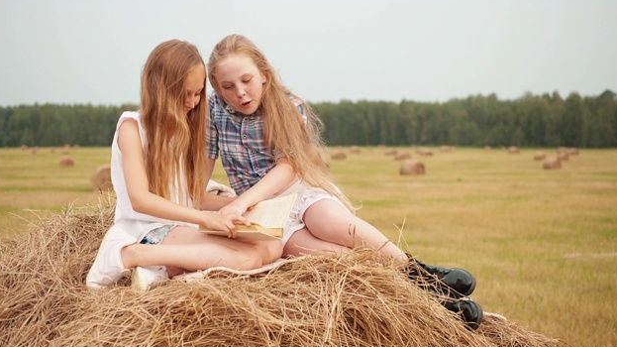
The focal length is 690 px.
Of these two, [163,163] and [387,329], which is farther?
[163,163]

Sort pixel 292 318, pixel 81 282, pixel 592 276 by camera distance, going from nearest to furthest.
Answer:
pixel 292 318, pixel 81 282, pixel 592 276

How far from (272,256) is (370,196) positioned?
38.3 ft

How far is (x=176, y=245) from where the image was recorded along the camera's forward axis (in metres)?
3.11

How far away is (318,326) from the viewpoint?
2697 millimetres

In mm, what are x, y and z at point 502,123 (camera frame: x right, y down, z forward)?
(12970, -3342, 46484)

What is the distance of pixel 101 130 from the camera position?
28626 mm

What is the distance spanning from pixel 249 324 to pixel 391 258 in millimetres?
933

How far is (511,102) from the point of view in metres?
53.0

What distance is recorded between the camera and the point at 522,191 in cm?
1600

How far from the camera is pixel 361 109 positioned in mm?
52671

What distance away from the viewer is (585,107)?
1613 inches

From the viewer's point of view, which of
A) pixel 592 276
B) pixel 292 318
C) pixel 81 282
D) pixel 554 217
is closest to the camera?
pixel 292 318

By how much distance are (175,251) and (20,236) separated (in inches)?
62.8

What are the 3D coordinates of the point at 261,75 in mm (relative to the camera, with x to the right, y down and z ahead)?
(-249, -523, 3722)

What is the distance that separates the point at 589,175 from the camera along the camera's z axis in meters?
20.3

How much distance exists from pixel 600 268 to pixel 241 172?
207 inches

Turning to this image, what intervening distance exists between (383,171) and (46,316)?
2019cm

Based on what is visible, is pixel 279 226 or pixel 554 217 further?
pixel 554 217

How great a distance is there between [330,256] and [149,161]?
106 centimetres

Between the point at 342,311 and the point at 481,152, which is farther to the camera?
the point at 481,152

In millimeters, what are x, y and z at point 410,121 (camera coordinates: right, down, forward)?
(7852, -4003, 53528)

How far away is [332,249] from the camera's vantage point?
135 inches
